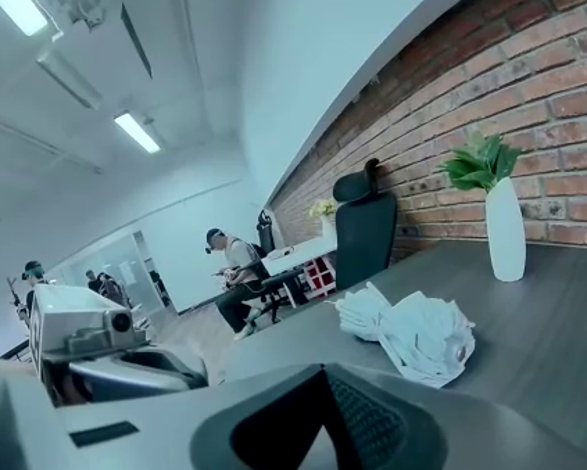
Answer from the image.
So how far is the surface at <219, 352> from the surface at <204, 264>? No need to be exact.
2.3 m.
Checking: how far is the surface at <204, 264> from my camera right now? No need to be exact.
4.0 m.
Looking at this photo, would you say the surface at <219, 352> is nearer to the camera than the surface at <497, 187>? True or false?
False.
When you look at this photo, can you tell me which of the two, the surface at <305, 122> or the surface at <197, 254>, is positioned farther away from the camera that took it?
The surface at <197, 254>.
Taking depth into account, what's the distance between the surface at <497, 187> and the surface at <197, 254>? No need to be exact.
4.4 m.
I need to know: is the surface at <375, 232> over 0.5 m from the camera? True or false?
True.
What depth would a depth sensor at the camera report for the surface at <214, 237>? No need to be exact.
2.3 m.
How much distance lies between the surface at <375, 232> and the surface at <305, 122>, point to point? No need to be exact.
0.8 m.
